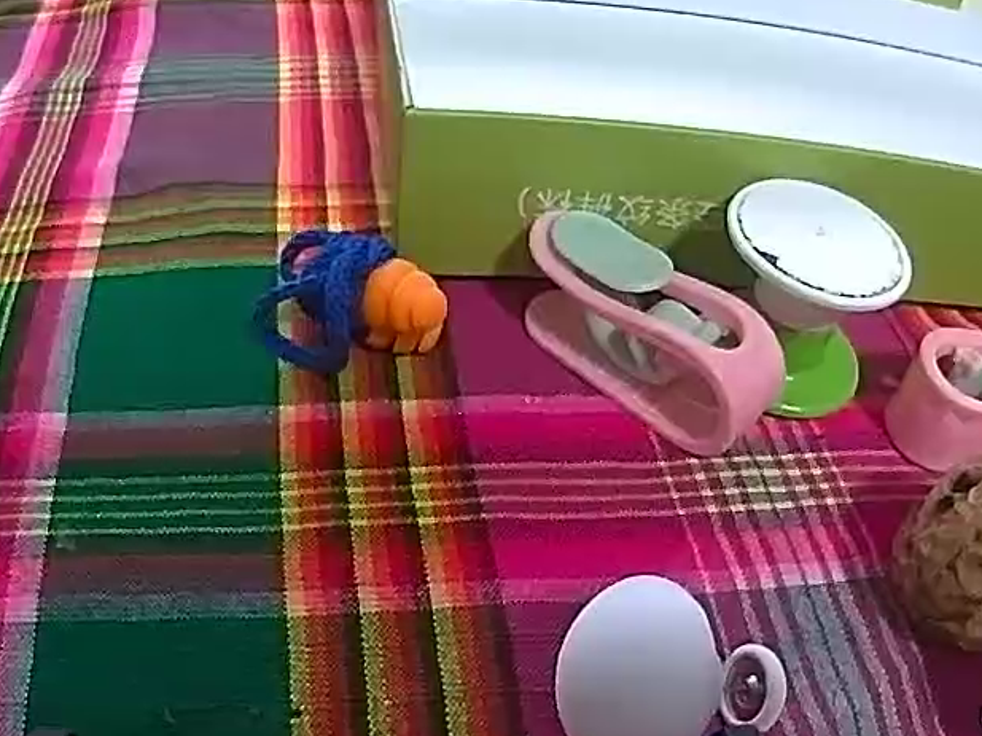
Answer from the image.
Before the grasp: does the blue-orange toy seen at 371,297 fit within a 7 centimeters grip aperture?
Yes
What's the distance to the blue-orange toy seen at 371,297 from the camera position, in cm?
Roughly 16.0 centimeters
